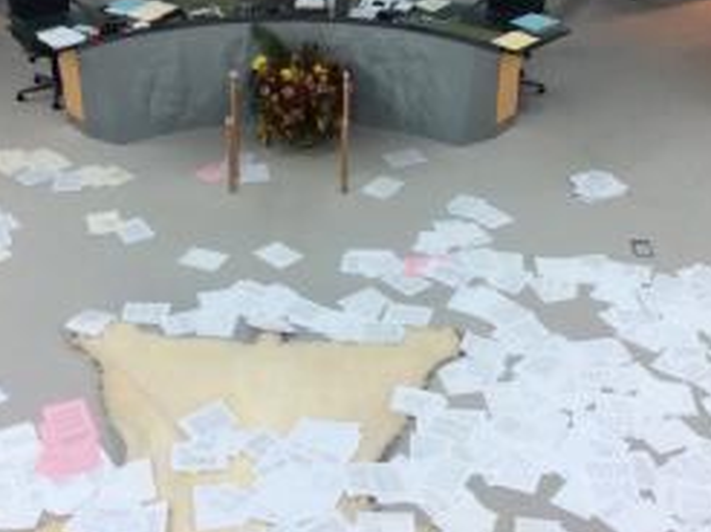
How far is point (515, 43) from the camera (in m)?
6.34
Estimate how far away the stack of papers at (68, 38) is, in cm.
634.0
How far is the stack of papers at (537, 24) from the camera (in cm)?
655.1
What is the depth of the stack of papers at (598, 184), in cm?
614.5
